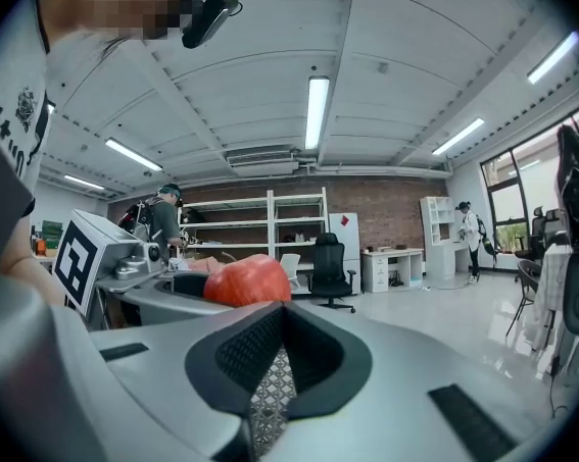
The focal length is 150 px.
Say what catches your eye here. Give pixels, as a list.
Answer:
- apple (248, 280)

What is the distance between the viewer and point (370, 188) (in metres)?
3.010

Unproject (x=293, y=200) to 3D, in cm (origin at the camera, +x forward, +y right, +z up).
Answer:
(261.8, 7.1, 52.8)

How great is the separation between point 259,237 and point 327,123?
2.193 metres

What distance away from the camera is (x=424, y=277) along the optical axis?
2.527 meters

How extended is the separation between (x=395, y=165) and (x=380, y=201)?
0.887m

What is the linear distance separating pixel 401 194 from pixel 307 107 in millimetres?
2872

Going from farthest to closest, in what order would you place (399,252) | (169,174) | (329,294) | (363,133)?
(169,174)
(399,252)
(363,133)
(329,294)

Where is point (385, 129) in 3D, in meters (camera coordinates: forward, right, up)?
(1.941, 1.548, 1.615)

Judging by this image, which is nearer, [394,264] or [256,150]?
[256,150]

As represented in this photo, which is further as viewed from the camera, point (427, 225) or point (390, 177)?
point (390, 177)

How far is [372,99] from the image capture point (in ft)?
4.635

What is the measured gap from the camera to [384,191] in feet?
9.777

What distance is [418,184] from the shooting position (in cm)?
291.0

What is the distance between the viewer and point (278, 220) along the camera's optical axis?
246.3cm

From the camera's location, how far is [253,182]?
314.3 centimetres

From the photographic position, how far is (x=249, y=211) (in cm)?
299.8

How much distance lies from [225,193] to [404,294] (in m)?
3.929
